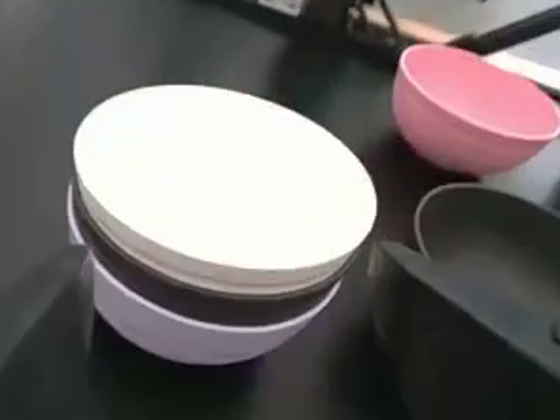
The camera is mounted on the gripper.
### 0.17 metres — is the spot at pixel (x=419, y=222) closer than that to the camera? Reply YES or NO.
NO

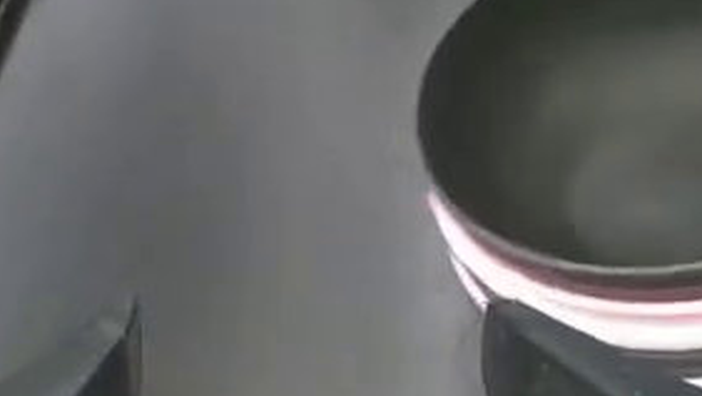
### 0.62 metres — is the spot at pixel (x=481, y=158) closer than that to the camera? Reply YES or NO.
YES

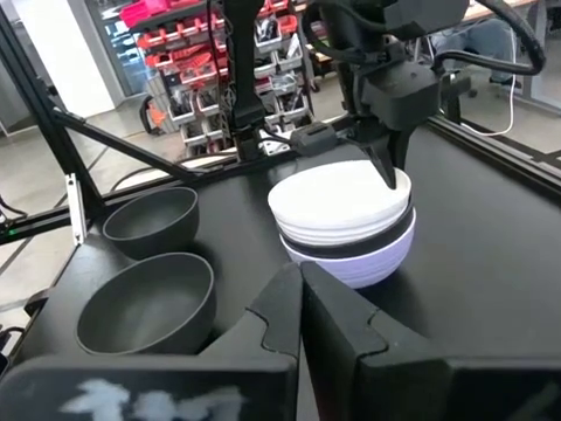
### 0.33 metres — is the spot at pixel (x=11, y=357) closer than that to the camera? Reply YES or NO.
NO

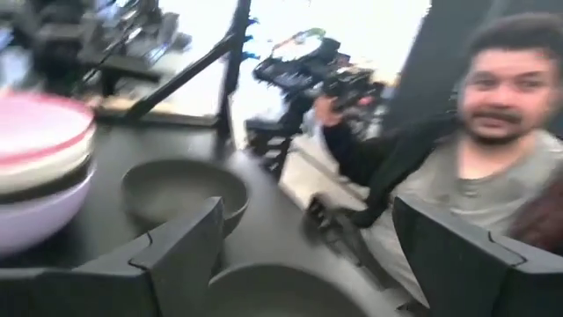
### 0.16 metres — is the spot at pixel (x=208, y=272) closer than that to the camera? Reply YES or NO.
YES

